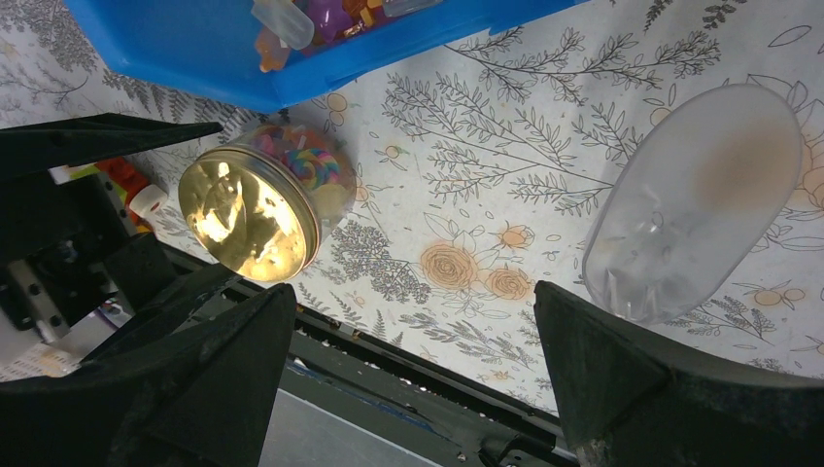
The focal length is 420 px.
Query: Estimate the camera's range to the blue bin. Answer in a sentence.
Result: It's 14.9 centimetres away.
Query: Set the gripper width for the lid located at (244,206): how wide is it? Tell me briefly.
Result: roughly 7.9 centimetres
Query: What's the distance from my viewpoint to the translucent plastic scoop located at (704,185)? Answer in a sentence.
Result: The translucent plastic scoop located at (704,185) sits about 20.2 centimetres away.
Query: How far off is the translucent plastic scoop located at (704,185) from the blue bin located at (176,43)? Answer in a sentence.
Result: It's about 23.7 centimetres.
